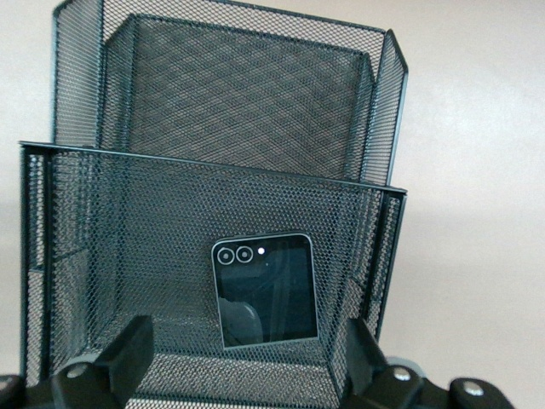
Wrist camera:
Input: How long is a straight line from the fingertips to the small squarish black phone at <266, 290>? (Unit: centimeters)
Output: 7.2 centimeters.
